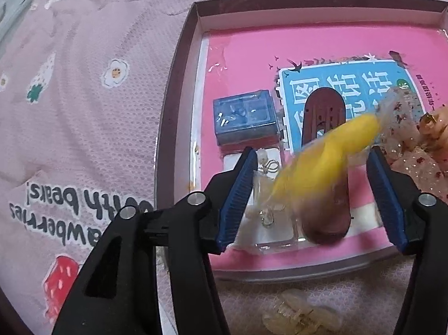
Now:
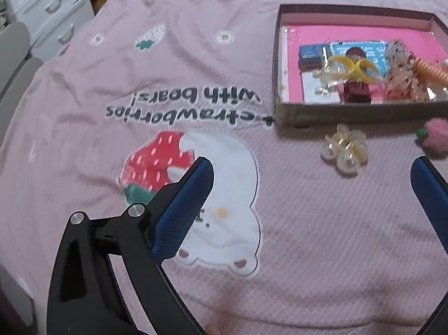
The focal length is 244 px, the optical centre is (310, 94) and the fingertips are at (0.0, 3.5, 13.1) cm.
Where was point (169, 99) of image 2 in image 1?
[55, 203]
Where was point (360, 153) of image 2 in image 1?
[325, 332]
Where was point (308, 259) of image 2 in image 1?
out of view
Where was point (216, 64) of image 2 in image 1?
[96, 138]
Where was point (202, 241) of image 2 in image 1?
out of view
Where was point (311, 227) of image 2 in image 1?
out of view
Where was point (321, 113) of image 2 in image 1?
[253, 272]
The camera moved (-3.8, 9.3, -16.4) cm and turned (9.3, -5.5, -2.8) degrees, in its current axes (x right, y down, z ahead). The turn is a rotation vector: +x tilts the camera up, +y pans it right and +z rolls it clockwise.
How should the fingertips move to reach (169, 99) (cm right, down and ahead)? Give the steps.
Match in image 1: (55, 203)
Lens distortion: too large to triangulate
Depth ≈ 27.0 cm
Right of the camera ≈ -17.7 cm
Down from the camera ≈ 0.7 cm
Offset = (right, down, depth) - fingertips = (-17.7, 0.7, 27.0) - (0.0, 3.5, 13.1) = (-17.7, -2.8, 13.9) cm
If I closed now, would that point be between the fingertips? no
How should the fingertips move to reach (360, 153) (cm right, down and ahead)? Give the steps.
Match in image 1: (325, 332)
Lens distortion: too large to triangulate
Depth ≈ 22.8 cm
Right of the camera ≈ 4.8 cm
Down from the camera ≈ 5.8 cm
Offset = (right, down, depth) - fingertips = (4.8, 5.8, 22.8) - (0.0, 3.5, 13.1) = (4.8, 2.3, 9.7) cm
If I closed now, would that point be between the fingertips? no
